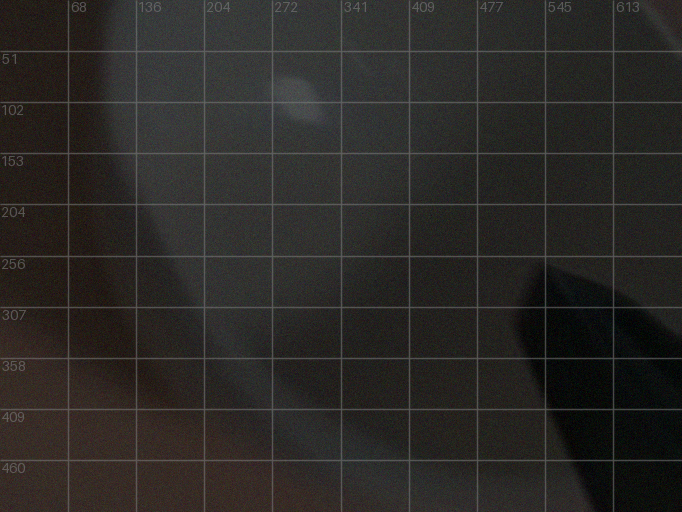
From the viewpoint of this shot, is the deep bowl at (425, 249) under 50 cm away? Yes.
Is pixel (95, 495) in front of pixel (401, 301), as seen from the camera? Yes.
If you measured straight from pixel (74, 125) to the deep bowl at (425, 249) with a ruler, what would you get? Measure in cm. 8.5 cm.
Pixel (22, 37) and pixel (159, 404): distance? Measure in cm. 8.9 cm.
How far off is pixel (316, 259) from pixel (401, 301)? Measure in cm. 2.1 cm.
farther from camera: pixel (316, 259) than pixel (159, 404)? Yes.
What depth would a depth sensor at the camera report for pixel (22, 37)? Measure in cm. 21.8 cm.
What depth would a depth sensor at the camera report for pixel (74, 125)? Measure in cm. 21.6 cm.
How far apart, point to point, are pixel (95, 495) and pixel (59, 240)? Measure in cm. 5.4 cm.
